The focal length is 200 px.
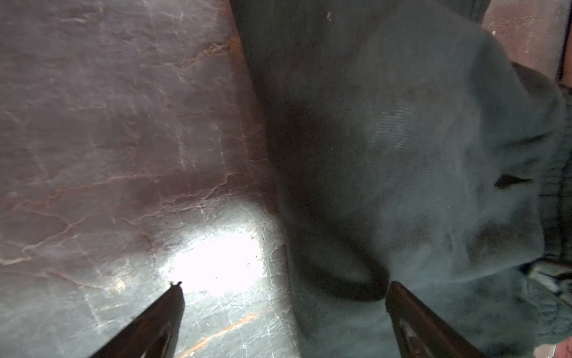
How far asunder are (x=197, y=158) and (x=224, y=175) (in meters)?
0.017

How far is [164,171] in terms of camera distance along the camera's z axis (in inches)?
4.44

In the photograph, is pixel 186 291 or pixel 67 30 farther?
pixel 186 291

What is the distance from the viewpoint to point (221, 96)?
0.118 metres

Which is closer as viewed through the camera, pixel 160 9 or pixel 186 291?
pixel 160 9

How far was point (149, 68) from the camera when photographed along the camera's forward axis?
0.103m

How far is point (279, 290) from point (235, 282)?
3.5cm

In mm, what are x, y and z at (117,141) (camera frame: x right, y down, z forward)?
(-84, -18, 102)

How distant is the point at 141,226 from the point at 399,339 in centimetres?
13.4

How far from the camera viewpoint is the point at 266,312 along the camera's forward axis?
153 mm

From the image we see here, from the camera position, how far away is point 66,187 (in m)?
0.097

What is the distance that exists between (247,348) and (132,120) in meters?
0.159

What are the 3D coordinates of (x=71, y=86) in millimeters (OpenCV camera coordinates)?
(-97, -39, 93)

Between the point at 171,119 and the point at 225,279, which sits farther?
the point at 225,279

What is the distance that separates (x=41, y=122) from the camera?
9.0 cm

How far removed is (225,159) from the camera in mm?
125

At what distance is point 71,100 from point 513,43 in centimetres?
39.9

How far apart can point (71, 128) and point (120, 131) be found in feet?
0.061

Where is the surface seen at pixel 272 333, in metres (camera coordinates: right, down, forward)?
(-0.010, 0.111, 0.159)

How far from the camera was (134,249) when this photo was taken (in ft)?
0.369

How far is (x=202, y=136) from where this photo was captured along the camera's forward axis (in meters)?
0.118
